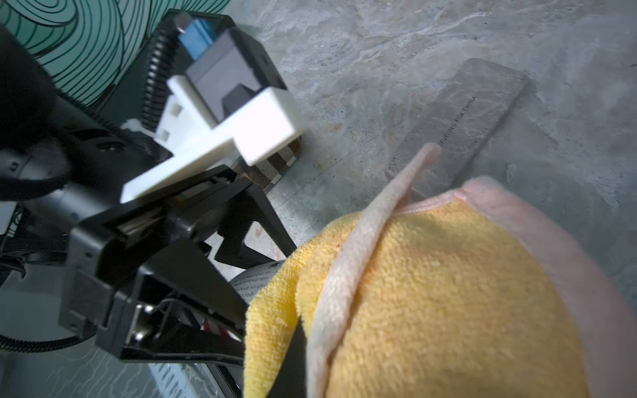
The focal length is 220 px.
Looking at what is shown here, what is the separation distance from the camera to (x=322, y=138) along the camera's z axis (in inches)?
13.24

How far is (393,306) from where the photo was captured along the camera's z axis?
66 mm

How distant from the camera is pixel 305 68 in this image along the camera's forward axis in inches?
15.48

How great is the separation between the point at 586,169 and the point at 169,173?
356mm

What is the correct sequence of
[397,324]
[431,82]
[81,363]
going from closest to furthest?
[397,324] < [431,82] < [81,363]

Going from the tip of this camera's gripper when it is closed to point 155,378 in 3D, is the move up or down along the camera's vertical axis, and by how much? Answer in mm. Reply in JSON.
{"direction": "down", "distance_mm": 182}

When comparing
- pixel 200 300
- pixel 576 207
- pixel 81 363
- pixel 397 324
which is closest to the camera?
pixel 397 324

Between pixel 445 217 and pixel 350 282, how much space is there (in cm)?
4.4

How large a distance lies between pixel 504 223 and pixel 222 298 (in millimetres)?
122

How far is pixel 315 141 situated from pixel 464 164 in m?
0.197

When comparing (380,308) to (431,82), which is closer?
(380,308)

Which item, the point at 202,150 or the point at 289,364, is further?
the point at 202,150

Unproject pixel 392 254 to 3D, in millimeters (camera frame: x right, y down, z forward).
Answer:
(23, 18, 76)

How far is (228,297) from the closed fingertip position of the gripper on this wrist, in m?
0.054

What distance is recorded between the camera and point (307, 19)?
1.415 feet

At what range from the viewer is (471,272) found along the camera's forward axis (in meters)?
0.070

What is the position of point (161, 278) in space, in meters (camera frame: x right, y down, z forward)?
(-0.068, 0.032, 0.093)

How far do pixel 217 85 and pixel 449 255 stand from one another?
0.361ft

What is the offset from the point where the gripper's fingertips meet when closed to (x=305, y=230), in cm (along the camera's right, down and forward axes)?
(-3.0, -1.0, 20.6)

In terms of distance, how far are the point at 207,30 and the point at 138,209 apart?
0.277 ft

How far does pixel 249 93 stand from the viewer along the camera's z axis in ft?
0.314

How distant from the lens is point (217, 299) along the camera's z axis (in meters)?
0.106

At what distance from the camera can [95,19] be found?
449 mm

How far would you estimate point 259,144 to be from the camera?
102 mm

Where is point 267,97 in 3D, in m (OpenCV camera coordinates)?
(-0.024, -0.040, 0.095)

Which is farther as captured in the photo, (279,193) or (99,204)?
(279,193)

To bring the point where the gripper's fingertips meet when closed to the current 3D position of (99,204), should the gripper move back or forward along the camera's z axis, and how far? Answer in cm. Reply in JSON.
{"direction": "forward", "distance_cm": 2.1}
